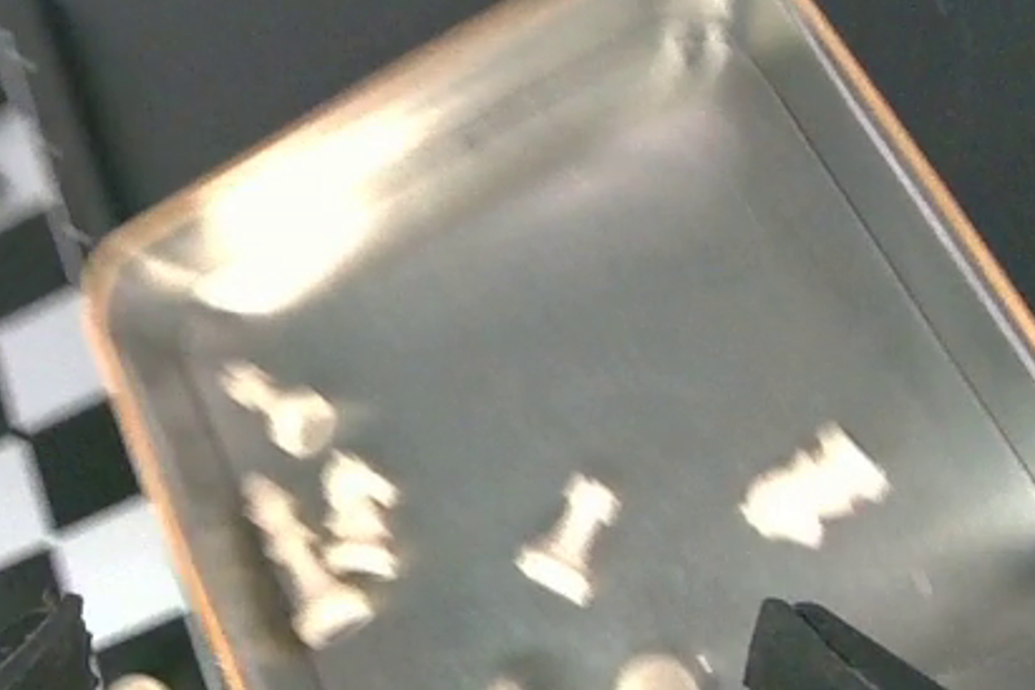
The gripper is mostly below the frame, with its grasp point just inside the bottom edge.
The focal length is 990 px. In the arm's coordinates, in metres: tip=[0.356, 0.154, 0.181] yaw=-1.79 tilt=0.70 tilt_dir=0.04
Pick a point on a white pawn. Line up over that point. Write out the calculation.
White pawn: at (550, 562)
Going straight down, the gripper lands at: (548, 584)
Offset right in the image: about 0.001 m
Offset up in the image: about 0.005 m
Image right, in the arm's axes = (cos(yaw), sin(yaw)) = (cos(-1.79), sin(-1.79)) = (-0.217, -0.976)
Image up, in the arm's axes = (-sin(yaw), cos(yaw)) = (0.976, -0.217)
Move = offset right * image right + offset up * image up = 0.001 * (-0.217, -0.976) + 0.005 * (0.976, -0.217) = (0.005, -0.002) m
Goal = tip + move = (0.356, 0.154) + (0.005, -0.002) = (0.361, 0.152) m
Distance to move = sqrt(0.005^2 + (-0.002)^2) = 0.005 m
Already lined up (within 0.02 m)? 0.005 < 0.02, so yes
